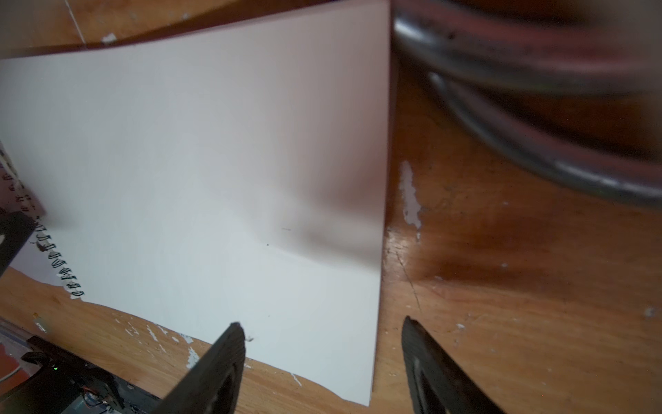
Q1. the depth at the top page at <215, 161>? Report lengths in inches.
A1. approximately 4.5 in

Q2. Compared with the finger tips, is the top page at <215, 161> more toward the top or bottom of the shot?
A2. top

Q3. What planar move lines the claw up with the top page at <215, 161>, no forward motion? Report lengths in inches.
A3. left: 2.2 in and up: 2.1 in

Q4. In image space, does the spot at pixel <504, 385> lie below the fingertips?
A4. yes

